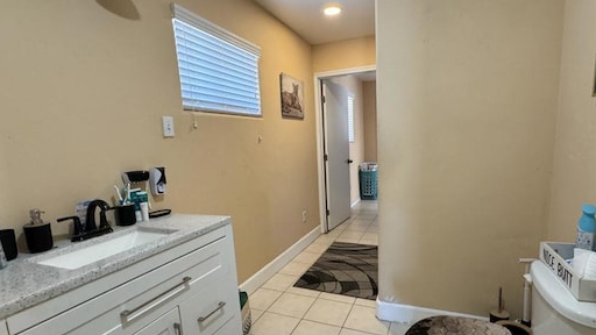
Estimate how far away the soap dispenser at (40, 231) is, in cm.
112.4
